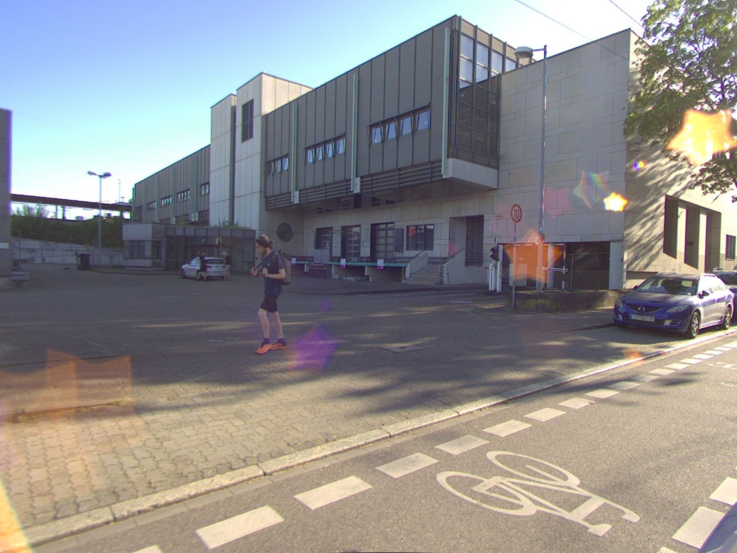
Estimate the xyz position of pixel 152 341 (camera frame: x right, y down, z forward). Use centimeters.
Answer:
(-354, 103, 764)

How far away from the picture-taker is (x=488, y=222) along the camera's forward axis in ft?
84.2

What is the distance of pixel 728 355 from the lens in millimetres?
8366

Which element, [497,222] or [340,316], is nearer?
[340,316]

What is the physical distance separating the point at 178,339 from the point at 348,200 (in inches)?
1039

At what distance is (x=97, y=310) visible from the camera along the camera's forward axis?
1155cm

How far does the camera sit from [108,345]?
708 cm

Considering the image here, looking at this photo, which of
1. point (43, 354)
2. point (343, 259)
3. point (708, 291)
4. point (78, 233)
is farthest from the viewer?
point (78, 233)

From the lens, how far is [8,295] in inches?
593

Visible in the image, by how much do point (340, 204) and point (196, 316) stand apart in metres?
26.2

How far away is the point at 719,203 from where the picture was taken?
28196mm

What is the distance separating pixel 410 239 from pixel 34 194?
68782mm

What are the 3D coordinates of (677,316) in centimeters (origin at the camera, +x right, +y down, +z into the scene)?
(717, 89, 1034)

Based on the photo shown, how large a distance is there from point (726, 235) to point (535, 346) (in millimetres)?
29620

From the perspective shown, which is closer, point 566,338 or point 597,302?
point 566,338

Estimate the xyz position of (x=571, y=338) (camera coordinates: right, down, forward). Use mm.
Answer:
(4255, 1246, 9412)

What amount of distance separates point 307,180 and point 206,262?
969cm

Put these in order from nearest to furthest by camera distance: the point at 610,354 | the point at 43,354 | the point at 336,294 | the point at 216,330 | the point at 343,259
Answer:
the point at 43,354 → the point at 610,354 → the point at 216,330 → the point at 336,294 → the point at 343,259

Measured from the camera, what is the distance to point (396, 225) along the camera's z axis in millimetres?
31875

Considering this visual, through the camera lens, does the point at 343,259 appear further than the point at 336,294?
Yes

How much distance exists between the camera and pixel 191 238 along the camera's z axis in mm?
38389

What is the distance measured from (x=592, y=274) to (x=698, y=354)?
25902mm

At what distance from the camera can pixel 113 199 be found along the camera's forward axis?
261ft
